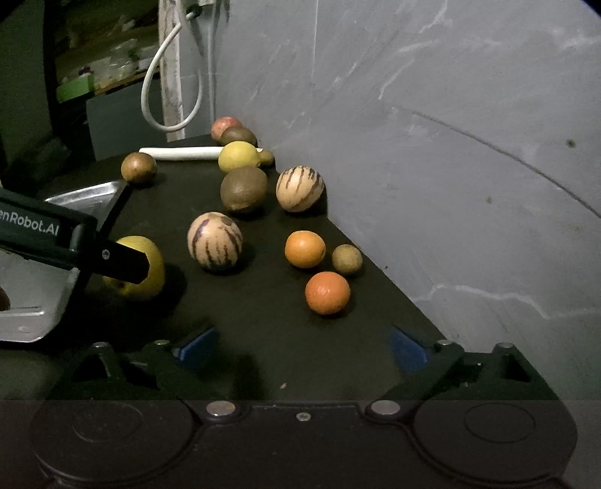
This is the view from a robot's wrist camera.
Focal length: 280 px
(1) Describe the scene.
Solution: Various round fruits, including orange, yellow, brown and striped ones, are spread over a dark surface beside a grey wall. A metal tray and part of a black robot arm are at the left, and a dark gripper fills the bottom of the view. A white cable hangs in the background.
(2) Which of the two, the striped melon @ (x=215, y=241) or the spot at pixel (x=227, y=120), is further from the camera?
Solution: The spot at pixel (x=227, y=120).
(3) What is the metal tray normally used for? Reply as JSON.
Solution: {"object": "metal tray", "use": "holding or carrying items such as food"}
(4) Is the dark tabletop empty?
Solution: No, it isn't.
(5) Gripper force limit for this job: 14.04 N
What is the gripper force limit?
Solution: The gripper force limit is 14.04 N.
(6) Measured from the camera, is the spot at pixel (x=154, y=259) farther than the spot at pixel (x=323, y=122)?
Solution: Nope.
